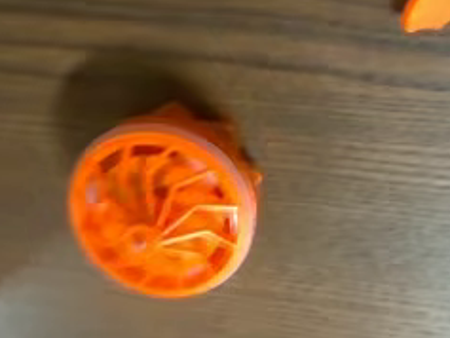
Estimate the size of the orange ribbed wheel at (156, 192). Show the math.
True span ≈ 5.1 cm
Edge pixels: (114, 130), (219, 283)
Span in pixels = √((219 - 114)² + (283 - 130)²) = 186 px
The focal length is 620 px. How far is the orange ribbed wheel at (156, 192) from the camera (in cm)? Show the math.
Depth = focal length · true span / span in pixels = 620 · 5.1 / 186 = 17.0 cm
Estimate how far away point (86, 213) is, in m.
0.172
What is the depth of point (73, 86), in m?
0.187
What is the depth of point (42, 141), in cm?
19.6
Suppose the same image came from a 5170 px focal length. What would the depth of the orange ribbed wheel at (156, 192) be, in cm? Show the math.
Depth = focal length · true span / span in pixels = 5170 · 5.1 / 186 = 141.8 cm
